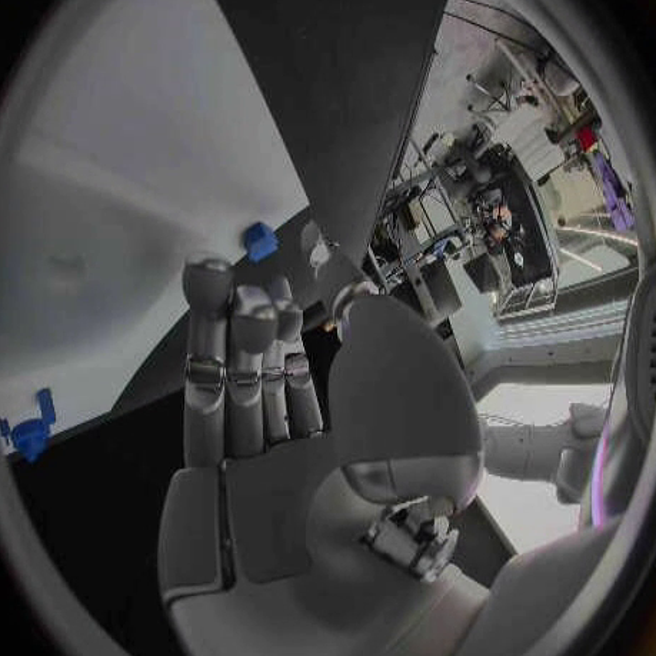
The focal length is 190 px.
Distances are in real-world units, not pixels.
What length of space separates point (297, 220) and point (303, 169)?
1.78 inches

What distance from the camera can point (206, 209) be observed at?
0.07 m

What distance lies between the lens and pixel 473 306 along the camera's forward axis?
2.65 m

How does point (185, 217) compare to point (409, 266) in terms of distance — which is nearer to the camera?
point (185, 217)

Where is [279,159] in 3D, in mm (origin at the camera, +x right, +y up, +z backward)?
(-22, 61, -72)

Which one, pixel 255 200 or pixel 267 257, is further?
pixel 267 257

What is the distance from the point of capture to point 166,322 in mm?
123

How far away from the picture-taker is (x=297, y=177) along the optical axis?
0.300 ft

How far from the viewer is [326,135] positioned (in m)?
0.08

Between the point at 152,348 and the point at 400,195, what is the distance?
3.909 feet

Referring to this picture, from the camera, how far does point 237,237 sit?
103mm

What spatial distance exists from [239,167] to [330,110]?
0.05 meters

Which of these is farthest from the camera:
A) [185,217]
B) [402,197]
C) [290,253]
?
[402,197]

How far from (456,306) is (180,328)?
1.35 m

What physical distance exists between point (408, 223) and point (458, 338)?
2.50m

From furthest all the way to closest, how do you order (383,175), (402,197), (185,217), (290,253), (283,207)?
1. (402,197)
2. (290,253)
3. (383,175)
4. (283,207)
5. (185,217)

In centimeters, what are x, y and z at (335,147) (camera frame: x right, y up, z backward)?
(0.4, 8.0, -8.9)

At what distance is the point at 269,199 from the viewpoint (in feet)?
0.30

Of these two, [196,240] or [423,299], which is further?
[423,299]

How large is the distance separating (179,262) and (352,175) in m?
0.12

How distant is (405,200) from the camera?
3.352 feet

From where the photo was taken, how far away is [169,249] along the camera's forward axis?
70 mm

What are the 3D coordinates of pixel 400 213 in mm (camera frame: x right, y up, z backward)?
(479, 596, -1120)
